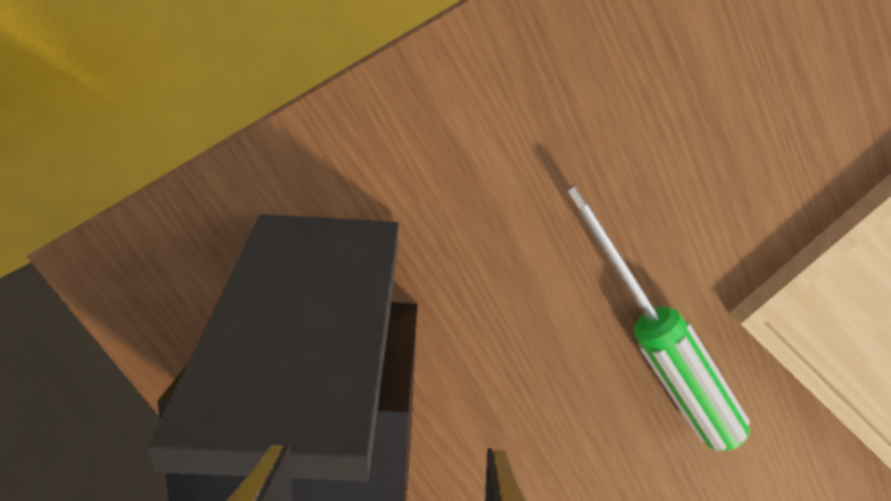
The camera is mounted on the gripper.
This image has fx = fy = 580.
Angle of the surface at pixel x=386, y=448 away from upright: 90 degrees
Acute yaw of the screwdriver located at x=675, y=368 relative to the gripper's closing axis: 54 degrees
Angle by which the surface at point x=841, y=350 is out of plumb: 90 degrees
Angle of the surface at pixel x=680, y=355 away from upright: 83 degrees
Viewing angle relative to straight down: 19 degrees
